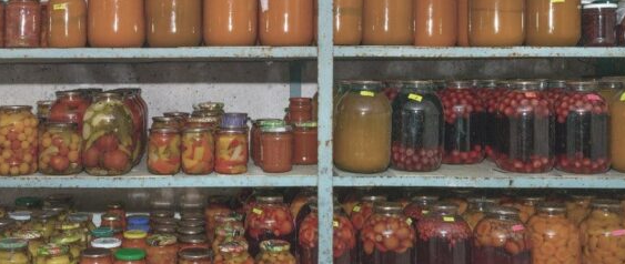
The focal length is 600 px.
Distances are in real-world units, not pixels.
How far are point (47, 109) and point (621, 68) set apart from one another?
2.26 m

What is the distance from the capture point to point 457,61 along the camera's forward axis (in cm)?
261

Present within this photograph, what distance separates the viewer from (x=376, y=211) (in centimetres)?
192

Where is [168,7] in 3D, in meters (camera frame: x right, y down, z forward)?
(-0.45, -0.39, 1.89)

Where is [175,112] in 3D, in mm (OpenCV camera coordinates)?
(-536, -76, 2363)

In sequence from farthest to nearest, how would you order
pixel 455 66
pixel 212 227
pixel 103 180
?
1. pixel 455 66
2. pixel 212 227
3. pixel 103 180

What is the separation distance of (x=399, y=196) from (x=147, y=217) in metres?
0.93

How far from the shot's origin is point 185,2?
1.89 m

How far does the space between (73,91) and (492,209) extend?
1.45 m

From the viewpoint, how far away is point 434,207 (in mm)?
1935

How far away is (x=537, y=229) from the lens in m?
1.92

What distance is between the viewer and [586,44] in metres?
1.97

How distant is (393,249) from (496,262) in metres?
0.33

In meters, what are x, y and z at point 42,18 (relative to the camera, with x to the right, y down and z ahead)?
(-0.87, -0.37, 1.94)

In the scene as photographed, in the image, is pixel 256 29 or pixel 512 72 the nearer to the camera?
pixel 256 29

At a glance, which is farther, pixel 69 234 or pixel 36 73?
pixel 36 73

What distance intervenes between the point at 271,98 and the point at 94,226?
2.83ft

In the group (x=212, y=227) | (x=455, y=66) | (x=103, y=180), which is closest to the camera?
(x=103, y=180)

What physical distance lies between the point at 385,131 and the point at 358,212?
0.34m

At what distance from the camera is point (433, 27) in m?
1.93

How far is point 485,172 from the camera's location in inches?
75.3

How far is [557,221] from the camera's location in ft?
6.30

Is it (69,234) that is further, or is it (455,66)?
(455,66)
